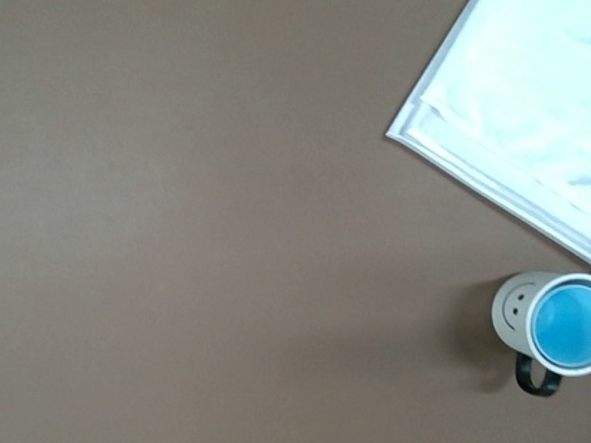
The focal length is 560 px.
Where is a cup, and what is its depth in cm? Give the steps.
Position in the image: (564, 320)
Endpoints: (540, 272), (584, 374)
Apparent size = √((584 − 540)² + (374 − 272)²) = 111 px
True size ≈ 10.2 cm
Distance from the camera = focal length × true size / apparent size = 560 × 10.2 / 111 = 51.5 cm
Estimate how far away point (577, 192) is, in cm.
59.8
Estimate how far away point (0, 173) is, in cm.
58.1
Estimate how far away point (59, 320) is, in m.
0.596
